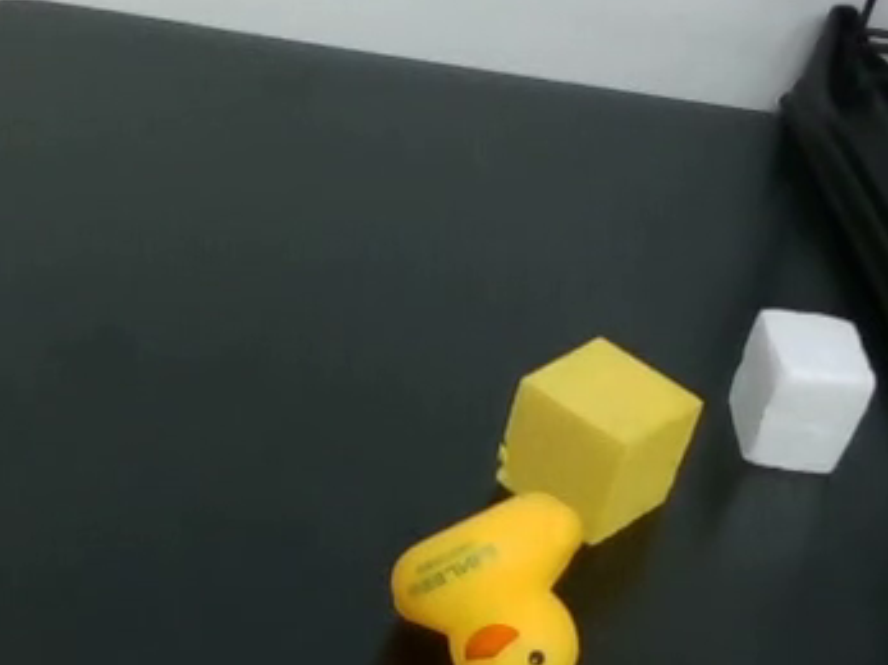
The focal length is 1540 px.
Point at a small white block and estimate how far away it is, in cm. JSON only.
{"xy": [802, 384], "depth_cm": 45.1}
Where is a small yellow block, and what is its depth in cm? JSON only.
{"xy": [597, 430], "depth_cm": 40.8}
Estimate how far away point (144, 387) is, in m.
0.452
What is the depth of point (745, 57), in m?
0.664
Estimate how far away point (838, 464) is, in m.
0.478
